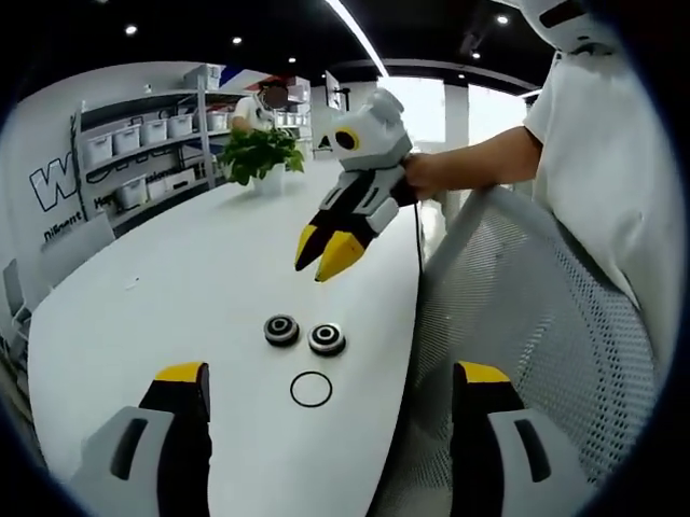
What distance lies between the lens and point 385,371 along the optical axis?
22.8cm

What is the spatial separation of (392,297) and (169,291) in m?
0.414

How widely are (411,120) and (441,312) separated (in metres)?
5.871

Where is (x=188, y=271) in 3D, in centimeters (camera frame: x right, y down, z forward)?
(-32.8, 2.0, 41.1)

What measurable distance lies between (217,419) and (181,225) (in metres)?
0.736

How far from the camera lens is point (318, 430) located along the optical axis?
0.172m

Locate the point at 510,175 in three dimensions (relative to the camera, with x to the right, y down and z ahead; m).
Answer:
(0.238, -0.123, 0.237)

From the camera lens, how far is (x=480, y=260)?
0.241 m

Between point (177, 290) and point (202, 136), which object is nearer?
point (177, 290)

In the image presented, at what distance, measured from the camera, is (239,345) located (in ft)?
0.852

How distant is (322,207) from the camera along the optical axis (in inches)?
9.78

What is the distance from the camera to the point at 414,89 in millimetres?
4207

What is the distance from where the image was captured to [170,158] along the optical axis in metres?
2.050

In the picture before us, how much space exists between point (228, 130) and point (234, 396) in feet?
9.934

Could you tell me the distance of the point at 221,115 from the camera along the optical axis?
6.850 ft

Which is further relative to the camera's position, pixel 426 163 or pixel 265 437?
pixel 426 163

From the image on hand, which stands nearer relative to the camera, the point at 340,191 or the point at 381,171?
the point at 381,171

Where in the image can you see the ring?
[311,389]
